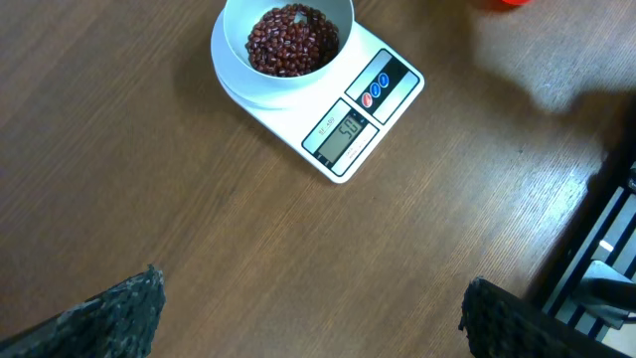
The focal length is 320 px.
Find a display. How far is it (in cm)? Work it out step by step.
Pixel: (343, 135)
Edge pixels: (325, 157), (356, 120)
Size in the image = sqrt((356 - 325)^2 + (157 - 120)^2) = 48 px
Real size ≈ 5.1 cm
Depth = focal length * real size / size in the image = 320 * 5.1 / 48 = 34.0 cm
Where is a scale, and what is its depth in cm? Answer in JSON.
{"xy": [332, 117], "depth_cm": 34.3}
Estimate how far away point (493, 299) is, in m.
0.084
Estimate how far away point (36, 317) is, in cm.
34.4
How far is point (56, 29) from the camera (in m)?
0.396
